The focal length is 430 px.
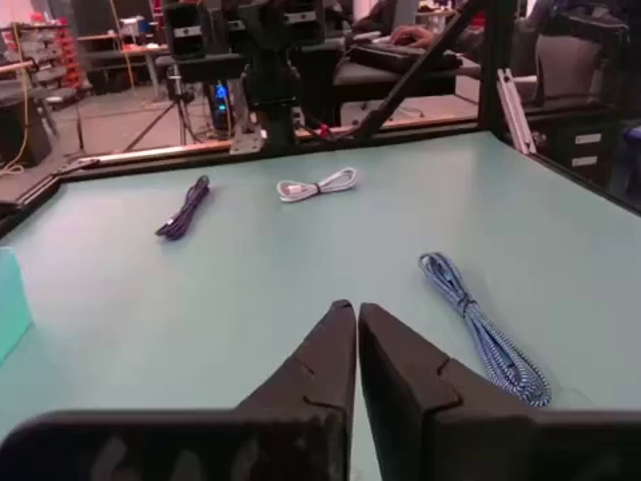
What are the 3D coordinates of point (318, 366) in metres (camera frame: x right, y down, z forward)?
(0.000, 0.021, 0.070)

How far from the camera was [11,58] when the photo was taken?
3396 mm

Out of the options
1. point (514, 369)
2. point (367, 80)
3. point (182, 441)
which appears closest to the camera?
point (182, 441)

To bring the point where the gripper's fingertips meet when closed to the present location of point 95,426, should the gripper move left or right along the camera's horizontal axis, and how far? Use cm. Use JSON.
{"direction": "left", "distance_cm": 2.7}

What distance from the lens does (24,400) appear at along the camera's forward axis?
30.5 cm

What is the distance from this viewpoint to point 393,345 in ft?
0.264

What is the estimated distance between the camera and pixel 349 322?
91 mm

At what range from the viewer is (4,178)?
265.3cm

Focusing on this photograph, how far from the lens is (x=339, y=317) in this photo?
9.6cm

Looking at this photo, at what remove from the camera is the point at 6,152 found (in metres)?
3.060

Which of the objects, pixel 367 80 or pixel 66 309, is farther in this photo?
pixel 367 80

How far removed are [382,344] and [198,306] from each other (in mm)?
331

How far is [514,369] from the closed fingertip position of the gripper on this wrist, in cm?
21.4

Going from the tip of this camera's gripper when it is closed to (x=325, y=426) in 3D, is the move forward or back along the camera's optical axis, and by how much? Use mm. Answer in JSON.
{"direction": "back", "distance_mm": 75}

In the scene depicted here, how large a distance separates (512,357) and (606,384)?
0.061m

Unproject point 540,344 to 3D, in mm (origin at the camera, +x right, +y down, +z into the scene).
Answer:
(161, 76, 316)

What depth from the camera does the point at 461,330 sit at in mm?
337

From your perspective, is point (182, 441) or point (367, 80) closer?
point (182, 441)

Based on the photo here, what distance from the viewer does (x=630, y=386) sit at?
0.276 meters

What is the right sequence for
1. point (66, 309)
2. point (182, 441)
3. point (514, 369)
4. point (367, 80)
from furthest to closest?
point (367, 80), point (66, 309), point (514, 369), point (182, 441)

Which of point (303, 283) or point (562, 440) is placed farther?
point (303, 283)

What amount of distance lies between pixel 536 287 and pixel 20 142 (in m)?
3.753

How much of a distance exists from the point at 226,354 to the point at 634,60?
2.729 feet

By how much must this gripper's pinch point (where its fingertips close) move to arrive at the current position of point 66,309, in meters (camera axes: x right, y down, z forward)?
(-0.240, 0.042, 0.278)

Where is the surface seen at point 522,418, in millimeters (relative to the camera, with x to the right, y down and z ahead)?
(18, 16, 38)

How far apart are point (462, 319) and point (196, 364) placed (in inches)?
8.36

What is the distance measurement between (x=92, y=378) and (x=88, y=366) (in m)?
0.014
